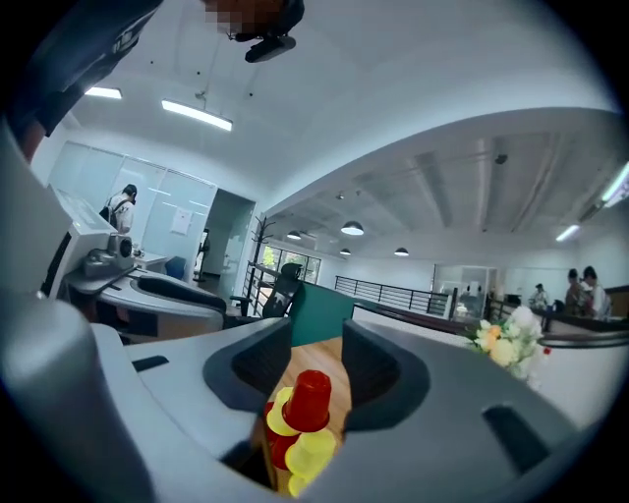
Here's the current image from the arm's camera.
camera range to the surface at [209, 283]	3.91 m
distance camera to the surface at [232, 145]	2.42 m
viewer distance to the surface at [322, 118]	1.89 m
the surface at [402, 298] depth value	5.05 m
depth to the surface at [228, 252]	3.54 m
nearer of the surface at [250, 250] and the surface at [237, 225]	the surface at [250, 250]
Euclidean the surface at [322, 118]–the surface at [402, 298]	5.98 m
